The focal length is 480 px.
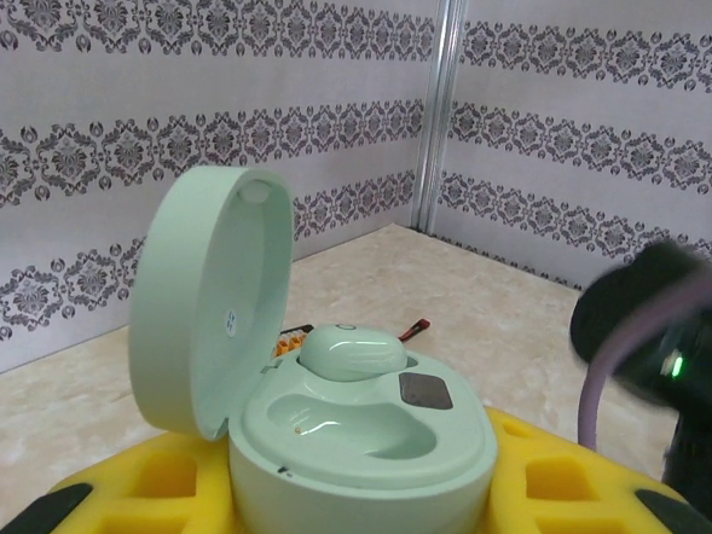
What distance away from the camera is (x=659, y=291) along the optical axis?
204mm

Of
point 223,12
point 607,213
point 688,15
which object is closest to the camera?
point 223,12

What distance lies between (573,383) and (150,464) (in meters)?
0.55

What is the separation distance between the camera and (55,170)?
0.46m

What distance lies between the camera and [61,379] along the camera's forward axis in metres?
0.48

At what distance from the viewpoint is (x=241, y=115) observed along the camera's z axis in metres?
0.60

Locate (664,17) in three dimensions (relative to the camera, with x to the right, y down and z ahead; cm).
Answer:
(42.1, -34.1, 63.9)

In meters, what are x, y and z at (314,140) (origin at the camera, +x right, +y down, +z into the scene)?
(-0.061, -0.189, 0.709)

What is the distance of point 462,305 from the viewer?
678 millimetres

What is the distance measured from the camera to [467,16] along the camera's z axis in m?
0.81

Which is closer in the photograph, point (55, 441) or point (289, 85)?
point (55, 441)

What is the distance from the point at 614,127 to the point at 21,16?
0.75 metres

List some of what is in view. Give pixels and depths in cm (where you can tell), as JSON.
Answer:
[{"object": "open charging case", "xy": [365, 453]}, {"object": "case lid", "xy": [208, 302]}, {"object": "seated earbud", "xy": [347, 352], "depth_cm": 8.8}]

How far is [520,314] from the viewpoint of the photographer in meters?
0.67

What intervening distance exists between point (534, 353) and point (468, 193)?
41.6 centimetres

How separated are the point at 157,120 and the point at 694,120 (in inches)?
27.69

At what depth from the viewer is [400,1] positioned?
2.427 ft

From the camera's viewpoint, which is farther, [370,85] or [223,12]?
[370,85]
